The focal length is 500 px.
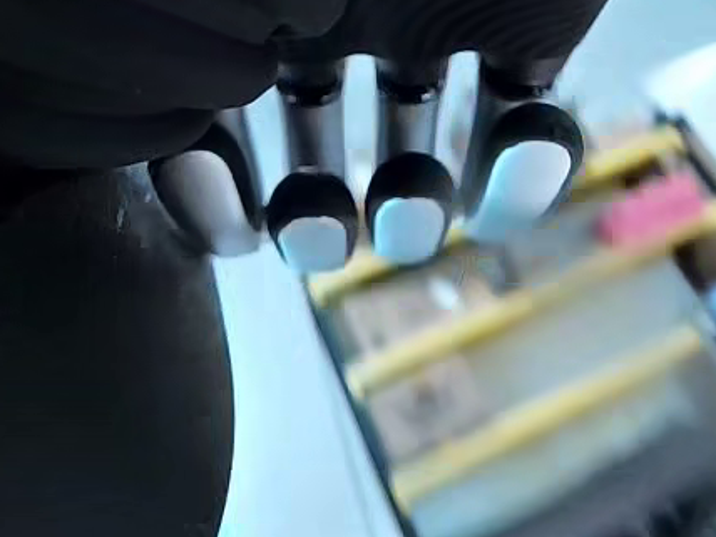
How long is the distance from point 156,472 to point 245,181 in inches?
2.10

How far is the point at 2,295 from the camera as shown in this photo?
0.194 ft

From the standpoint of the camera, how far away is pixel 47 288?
0.07 m

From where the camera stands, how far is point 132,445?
2.73 inches

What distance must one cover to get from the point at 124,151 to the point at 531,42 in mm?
65

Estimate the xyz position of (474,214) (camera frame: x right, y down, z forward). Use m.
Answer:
(0.026, -0.012, 0.115)

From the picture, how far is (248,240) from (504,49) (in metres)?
0.06

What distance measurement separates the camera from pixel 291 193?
10.7 centimetres

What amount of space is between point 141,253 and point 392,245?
5.8cm

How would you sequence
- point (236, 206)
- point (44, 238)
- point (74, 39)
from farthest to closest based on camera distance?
point (236, 206), point (44, 238), point (74, 39)

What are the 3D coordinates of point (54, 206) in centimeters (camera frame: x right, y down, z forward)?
(-4.6, -0.9, 7.4)

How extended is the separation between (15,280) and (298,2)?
4.8 cm

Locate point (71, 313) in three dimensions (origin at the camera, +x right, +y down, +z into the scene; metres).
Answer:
(-0.039, 0.006, 0.067)

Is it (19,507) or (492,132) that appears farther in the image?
(492,132)

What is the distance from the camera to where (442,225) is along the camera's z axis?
11.5 cm

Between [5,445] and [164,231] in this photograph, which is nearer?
[5,445]

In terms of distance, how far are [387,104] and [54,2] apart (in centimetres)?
7.8

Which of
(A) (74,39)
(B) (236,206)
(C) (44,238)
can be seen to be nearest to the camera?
(A) (74,39)

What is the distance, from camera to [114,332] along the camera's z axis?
0.238ft

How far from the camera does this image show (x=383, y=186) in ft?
0.37

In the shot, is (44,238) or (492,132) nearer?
(44,238)

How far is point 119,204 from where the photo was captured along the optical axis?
8.5 cm

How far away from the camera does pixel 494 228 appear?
0.12 m
